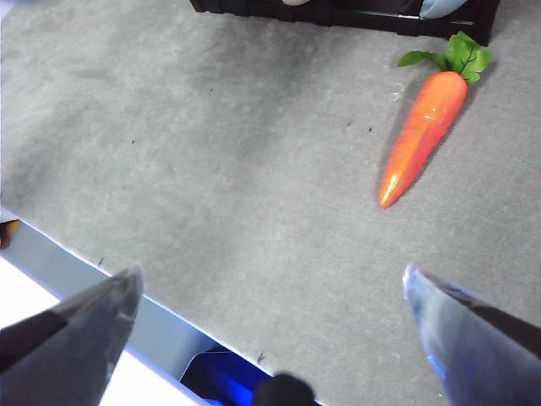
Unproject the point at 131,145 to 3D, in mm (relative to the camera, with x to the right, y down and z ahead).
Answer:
(-187, -72, 490)

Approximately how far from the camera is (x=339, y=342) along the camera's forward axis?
323 millimetres

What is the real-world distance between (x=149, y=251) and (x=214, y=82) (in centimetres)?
22.8

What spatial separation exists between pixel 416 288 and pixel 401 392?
0.214 metres

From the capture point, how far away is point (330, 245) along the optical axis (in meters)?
0.359

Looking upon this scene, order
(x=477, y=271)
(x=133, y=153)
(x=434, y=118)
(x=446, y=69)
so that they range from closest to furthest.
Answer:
(x=477, y=271)
(x=434, y=118)
(x=446, y=69)
(x=133, y=153)

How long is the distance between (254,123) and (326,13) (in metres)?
0.159

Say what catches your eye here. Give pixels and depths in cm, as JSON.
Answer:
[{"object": "carrot", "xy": [423, 130], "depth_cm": 34.6}]

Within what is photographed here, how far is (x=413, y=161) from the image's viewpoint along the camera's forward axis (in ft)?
1.132

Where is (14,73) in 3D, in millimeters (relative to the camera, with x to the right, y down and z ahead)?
(-444, -218, 645)

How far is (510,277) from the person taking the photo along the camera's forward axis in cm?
30.4

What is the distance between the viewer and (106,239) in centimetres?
44.0

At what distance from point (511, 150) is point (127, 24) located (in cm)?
56.7

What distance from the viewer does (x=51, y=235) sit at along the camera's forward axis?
0.468 meters

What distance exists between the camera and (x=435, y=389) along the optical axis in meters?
0.290

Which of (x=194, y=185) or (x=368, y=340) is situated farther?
(x=194, y=185)

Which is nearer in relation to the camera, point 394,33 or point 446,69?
point 446,69

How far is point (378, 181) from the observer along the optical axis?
1.218ft
